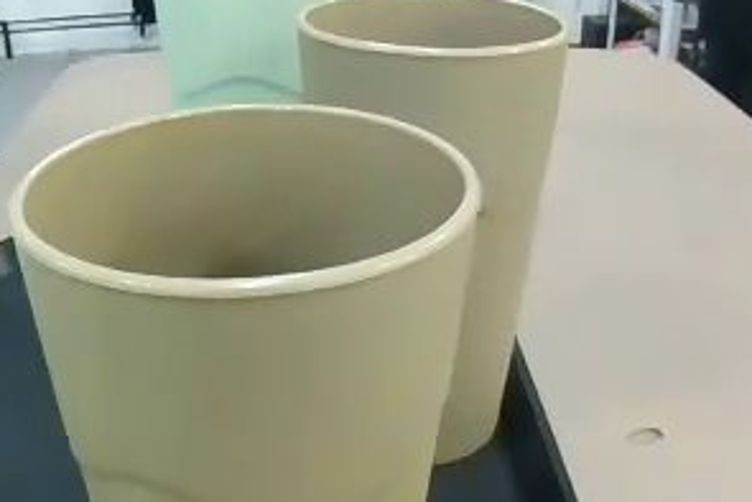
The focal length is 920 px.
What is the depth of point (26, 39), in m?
3.960
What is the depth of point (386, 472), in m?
0.165
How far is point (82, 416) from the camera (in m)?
0.161
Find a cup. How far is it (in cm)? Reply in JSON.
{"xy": [217, 401], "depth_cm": 14.4}
